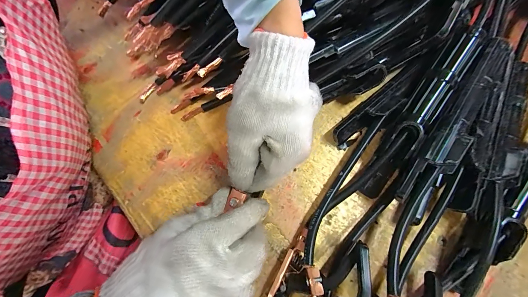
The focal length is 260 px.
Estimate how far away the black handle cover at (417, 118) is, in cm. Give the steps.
Edges: (475, 27), (365, 195)
True size ≈ 19.9 cm
Size in the image = sqrt((475 - 365)^2 + (195 - 27)^2) = 201 px
Depth = focal length * true size / size in the image = 260 * 19.9 / 201 = 25.7 cm
